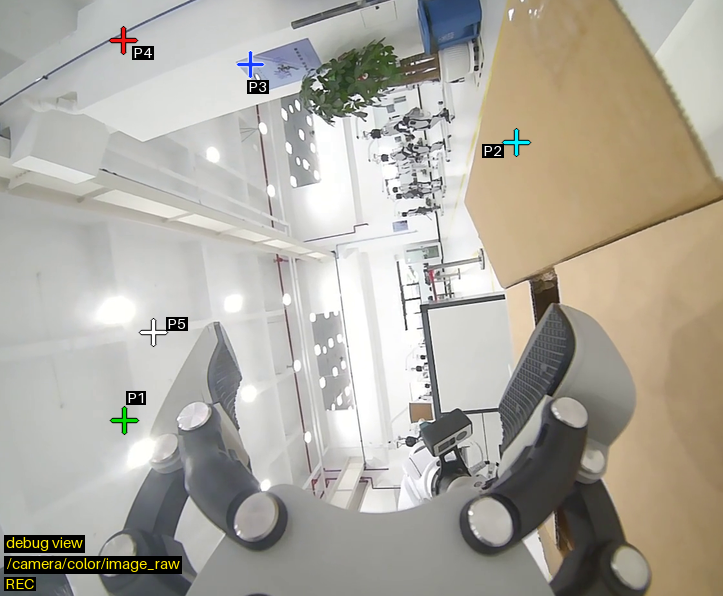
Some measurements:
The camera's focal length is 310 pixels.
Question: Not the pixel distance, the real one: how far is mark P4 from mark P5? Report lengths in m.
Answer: Approximately 3.46 m.

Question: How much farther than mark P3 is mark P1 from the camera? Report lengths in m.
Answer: 1.39 m more distance.

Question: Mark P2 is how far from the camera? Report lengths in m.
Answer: Mark P2 sits about 0.20 m away.

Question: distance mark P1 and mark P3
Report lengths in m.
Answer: 4.42 m or so.

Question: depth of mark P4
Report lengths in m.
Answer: 2.78 m or so.

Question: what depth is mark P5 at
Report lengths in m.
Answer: Depth: 4.45 m.

